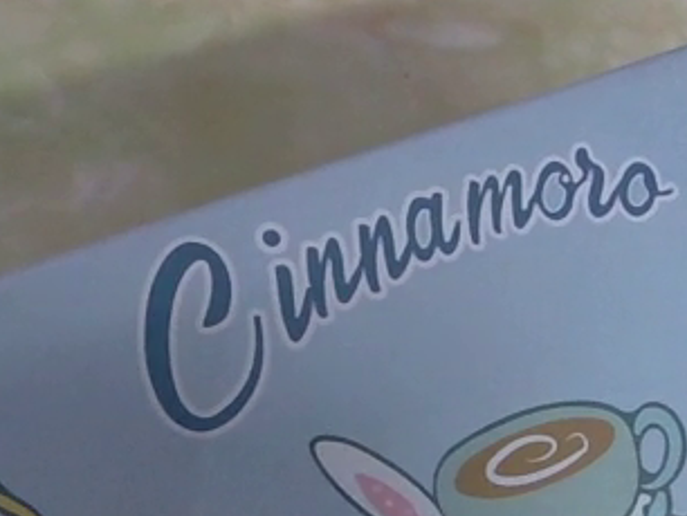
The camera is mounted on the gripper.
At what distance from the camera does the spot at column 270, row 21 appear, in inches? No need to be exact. 9 inches.
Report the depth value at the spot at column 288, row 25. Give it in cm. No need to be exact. 22 centimetres.
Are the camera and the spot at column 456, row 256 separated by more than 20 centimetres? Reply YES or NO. NO.
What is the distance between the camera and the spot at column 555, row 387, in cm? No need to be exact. 12 centimetres.
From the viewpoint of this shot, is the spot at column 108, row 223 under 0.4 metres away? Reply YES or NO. YES.
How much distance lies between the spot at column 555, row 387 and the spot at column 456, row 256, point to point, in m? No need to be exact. 0.02 metres.
